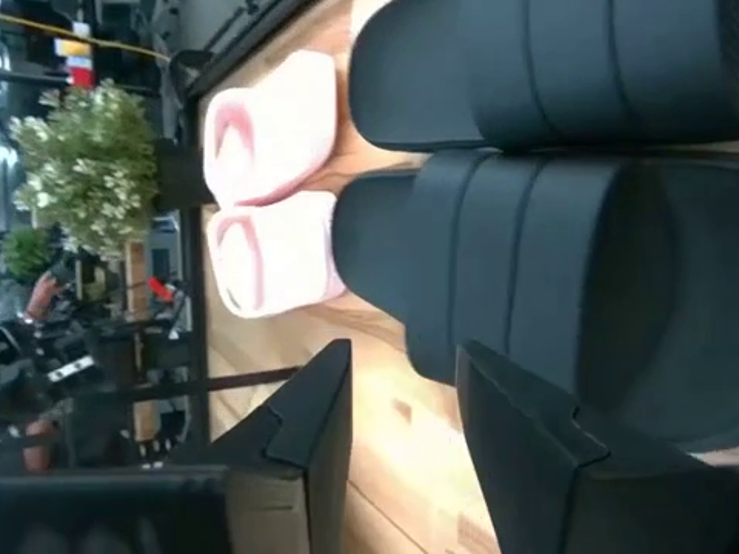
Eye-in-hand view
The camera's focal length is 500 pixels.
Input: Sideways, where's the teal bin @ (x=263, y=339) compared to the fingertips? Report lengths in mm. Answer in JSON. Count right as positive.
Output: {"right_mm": null}
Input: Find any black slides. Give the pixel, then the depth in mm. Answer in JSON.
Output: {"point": [602, 277], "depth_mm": 146}
